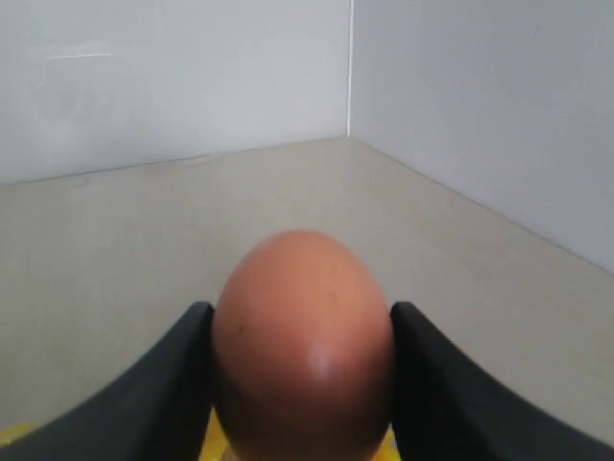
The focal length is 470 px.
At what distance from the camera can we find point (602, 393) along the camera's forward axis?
280 millimetres

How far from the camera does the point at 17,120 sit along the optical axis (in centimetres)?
58.2

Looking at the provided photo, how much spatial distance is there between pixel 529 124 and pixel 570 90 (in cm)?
5.1

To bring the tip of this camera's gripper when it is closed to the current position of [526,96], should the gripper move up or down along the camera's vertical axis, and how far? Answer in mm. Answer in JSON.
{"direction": "up", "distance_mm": 139}

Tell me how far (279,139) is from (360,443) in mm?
663

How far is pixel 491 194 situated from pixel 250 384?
467mm

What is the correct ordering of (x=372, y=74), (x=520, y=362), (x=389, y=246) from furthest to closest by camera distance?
(x=372, y=74) > (x=389, y=246) > (x=520, y=362)

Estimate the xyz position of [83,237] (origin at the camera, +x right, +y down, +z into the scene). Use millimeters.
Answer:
(-223, 27, 478)

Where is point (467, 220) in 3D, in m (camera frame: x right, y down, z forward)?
(0.168, 0.010, 0.492)

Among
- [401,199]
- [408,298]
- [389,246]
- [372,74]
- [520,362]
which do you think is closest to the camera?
[520,362]

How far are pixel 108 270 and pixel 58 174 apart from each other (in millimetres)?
275

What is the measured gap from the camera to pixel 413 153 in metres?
0.623

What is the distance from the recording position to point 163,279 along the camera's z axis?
405 millimetres

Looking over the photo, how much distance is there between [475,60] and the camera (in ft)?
1.631

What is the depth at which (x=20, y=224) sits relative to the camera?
0.509 m

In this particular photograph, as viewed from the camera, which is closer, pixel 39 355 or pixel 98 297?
pixel 39 355

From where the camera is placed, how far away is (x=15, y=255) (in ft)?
1.466

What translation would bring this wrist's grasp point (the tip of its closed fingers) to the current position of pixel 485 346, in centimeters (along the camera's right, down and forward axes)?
(12.2, 5.9, 20.0)

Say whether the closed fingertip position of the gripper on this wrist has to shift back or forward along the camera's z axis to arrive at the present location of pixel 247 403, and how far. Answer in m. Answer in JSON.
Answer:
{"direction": "back", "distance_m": 0.027}

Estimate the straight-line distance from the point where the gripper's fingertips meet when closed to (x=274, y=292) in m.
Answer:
0.028

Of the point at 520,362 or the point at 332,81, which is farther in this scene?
the point at 332,81

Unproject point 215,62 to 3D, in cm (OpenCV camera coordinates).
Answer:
(-12.3, -20.1, 64.8)

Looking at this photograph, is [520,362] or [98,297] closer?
[520,362]

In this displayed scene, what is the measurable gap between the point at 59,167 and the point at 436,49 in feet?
1.630

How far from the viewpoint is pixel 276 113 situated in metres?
0.716

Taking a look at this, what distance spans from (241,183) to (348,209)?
156mm

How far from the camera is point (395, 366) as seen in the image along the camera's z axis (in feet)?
0.343
